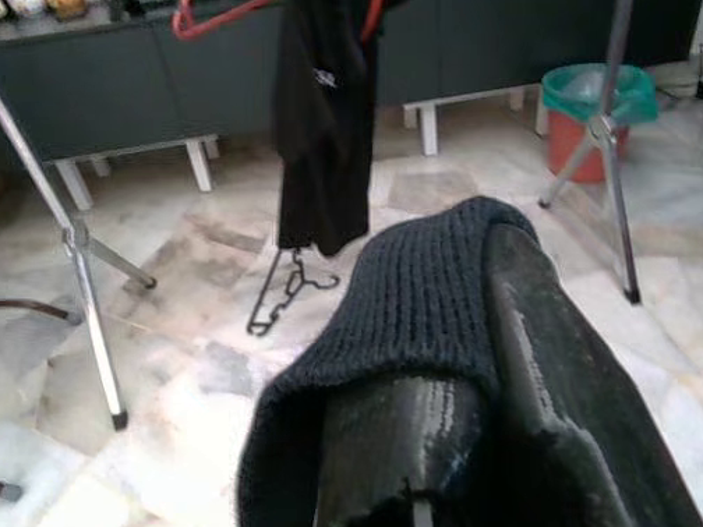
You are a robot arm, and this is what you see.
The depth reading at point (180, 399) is 1098 mm.
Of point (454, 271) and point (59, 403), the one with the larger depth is point (59, 403).
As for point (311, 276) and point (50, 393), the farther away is point (311, 276).
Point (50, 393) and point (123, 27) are 887 mm apart.
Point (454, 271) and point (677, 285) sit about 1304 mm from each other.
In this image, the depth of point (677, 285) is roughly 1184 mm.
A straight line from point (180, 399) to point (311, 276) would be 421 mm long.
